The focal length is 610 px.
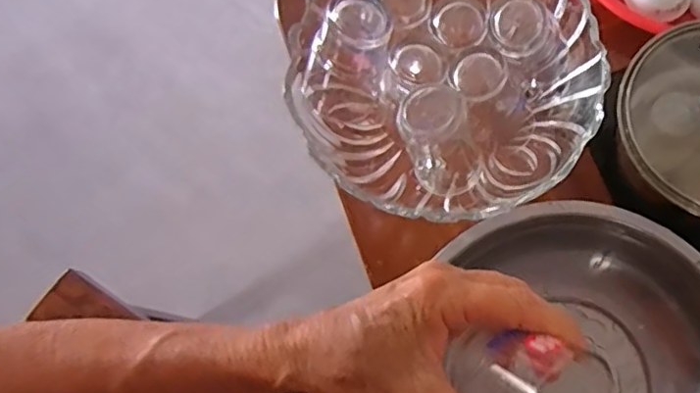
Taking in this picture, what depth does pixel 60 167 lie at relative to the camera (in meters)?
1.518

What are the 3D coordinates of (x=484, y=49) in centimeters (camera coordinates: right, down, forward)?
(9.7, -10.4, 42.5)

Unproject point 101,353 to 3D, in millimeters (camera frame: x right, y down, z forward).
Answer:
(-109, 73, 317)

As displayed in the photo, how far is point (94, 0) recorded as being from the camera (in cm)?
156.8

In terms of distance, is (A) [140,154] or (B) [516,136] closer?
(B) [516,136]

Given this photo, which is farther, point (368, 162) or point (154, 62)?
point (154, 62)

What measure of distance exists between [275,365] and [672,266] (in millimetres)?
290

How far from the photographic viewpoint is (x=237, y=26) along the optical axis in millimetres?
1459

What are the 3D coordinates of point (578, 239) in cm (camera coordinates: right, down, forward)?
(17.4, 3.3, 43.7)

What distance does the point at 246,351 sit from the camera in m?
0.294

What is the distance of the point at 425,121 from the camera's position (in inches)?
15.82

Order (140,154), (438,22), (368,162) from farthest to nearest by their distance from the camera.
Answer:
(140,154) → (368,162) → (438,22)

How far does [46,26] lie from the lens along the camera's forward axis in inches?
61.42

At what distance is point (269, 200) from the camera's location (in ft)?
4.284

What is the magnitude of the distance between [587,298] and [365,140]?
222 mm

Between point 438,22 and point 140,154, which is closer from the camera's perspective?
point 438,22

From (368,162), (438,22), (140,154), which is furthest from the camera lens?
(140,154)

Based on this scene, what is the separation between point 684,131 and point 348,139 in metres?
0.268

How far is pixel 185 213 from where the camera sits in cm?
139.9

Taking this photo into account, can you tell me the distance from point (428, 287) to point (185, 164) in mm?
1208

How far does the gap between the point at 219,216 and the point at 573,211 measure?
102.3 centimetres

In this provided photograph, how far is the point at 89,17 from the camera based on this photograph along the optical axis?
1559 mm

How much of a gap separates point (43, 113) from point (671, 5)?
1.394 metres
